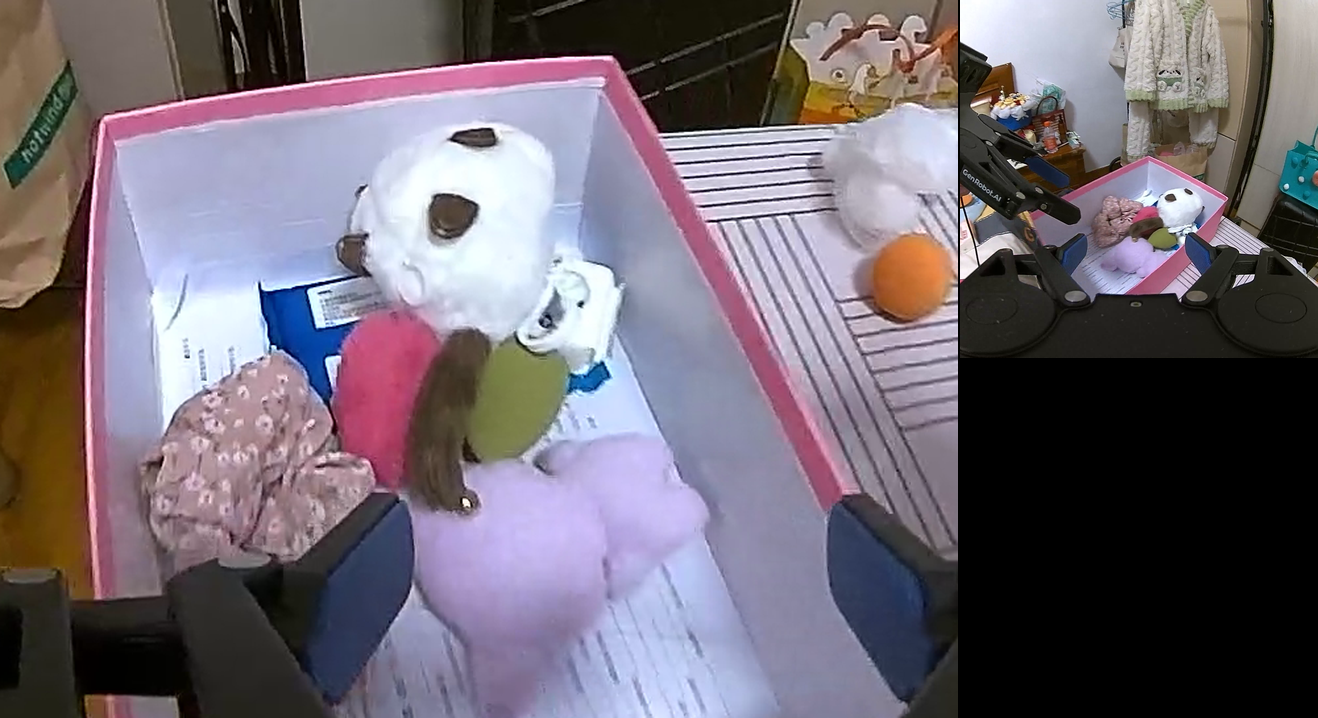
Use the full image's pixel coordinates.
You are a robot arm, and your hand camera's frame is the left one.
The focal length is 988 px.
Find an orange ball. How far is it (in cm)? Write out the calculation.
Location: (909, 278)
Endpoints: (872, 306), (946, 251)
Size in pixels = sqrt((946 - 872)^2 + (306 - 251)^2) = 92 px
Physical size: about 4.4 cm
Distance = focal length * physical size / size in pixels = 988 * 4.4 / 92 = 47.3 cm
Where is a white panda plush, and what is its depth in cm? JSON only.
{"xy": [466, 222], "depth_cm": 32.8}
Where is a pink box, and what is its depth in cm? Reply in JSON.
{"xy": [717, 487], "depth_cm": 34.6}
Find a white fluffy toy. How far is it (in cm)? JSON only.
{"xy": [888, 168], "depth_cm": 46.7}
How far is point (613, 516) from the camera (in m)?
0.337
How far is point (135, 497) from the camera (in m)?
0.279
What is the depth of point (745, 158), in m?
0.530
